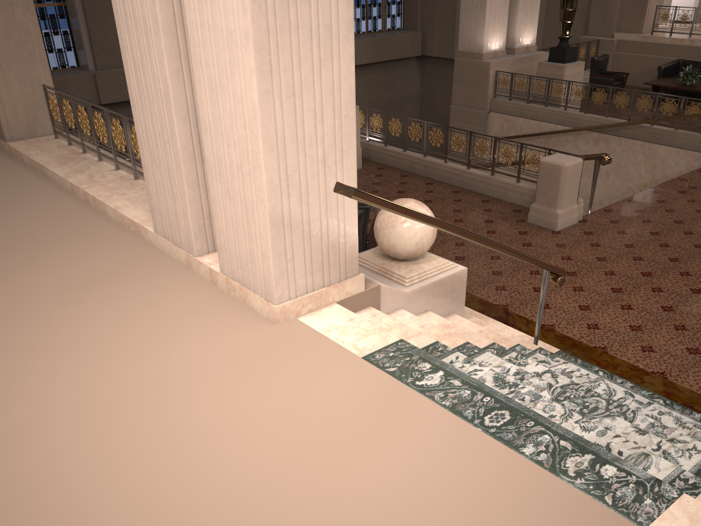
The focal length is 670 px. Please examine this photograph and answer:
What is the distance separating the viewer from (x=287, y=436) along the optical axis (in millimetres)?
3245

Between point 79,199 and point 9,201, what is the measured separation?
68 cm

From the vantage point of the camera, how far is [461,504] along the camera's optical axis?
2.78 meters

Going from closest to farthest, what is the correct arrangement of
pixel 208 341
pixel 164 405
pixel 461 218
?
1. pixel 164 405
2. pixel 208 341
3. pixel 461 218

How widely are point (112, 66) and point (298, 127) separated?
1384 centimetres

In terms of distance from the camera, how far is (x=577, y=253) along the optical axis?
302 inches

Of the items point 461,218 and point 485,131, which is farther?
point 485,131

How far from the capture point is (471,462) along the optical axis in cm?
303

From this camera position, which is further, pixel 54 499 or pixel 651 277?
pixel 651 277

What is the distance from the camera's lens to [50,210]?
642 centimetres

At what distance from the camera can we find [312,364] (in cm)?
384

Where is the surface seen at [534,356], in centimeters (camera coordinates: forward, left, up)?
(483, -135, -68)

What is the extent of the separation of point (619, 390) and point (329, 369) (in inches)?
87.8

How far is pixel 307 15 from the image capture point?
3.82 metres

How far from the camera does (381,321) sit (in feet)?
15.1

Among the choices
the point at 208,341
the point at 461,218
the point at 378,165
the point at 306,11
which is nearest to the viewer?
the point at 306,11

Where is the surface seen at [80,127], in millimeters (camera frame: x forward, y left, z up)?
(7648, 2970, 1476)

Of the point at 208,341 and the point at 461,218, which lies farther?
the point at 461,218

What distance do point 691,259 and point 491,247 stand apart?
4121mm

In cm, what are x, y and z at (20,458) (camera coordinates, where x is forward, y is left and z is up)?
(314, 159, -94)

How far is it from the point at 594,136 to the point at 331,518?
1154cm

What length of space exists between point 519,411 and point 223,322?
198 cm

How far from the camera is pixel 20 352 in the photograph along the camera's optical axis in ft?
13.3
